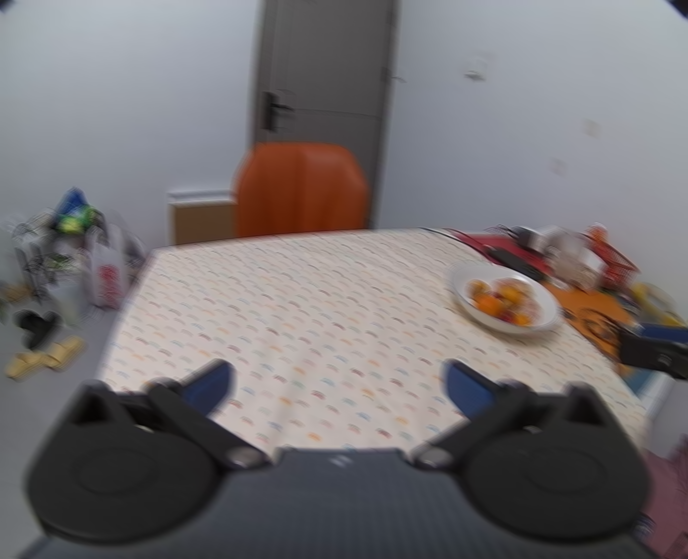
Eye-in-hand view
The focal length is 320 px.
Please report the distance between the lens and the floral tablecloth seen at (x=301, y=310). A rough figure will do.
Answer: approximately 0.45 m
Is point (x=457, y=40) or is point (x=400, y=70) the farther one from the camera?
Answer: point (x=400, y=70)
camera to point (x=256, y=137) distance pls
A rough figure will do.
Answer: approximately 1.75 m
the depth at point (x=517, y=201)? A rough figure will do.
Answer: approximately 1.09 m
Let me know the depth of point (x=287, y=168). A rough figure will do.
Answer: approximately 1.11 m
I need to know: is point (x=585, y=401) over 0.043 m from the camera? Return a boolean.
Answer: true
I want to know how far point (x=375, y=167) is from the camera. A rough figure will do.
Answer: approximately 2.12 m
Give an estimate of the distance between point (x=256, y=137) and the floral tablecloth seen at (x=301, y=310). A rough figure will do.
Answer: approximately 1.66 m
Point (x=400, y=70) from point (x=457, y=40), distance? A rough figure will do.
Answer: approximately 0.58 m
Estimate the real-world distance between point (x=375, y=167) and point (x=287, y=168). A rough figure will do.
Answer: approximately 1.17 m
